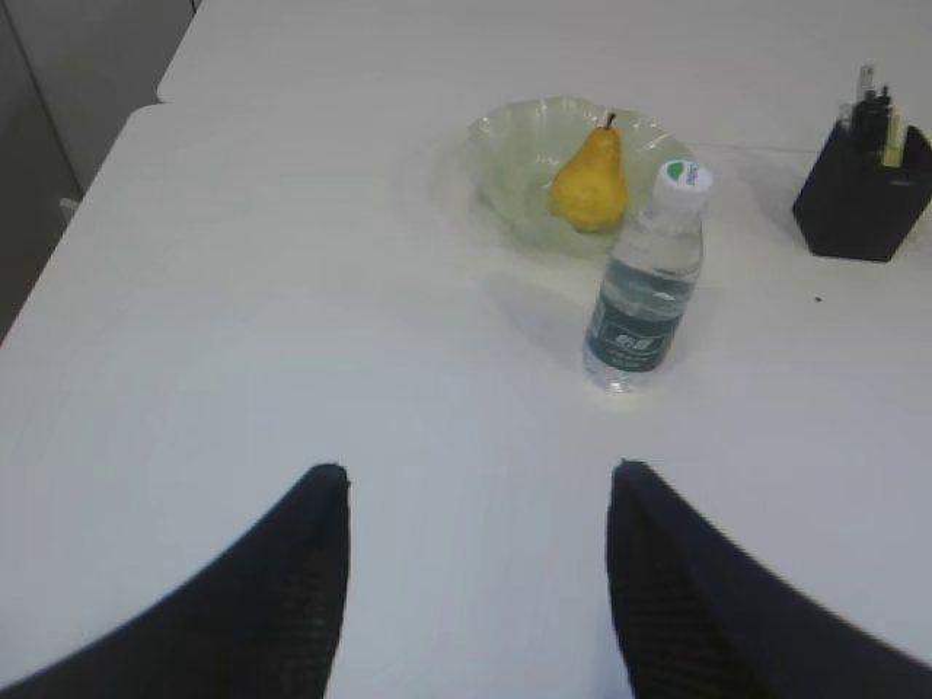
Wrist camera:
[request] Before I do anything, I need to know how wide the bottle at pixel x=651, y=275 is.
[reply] approximately 5.3 centimeters
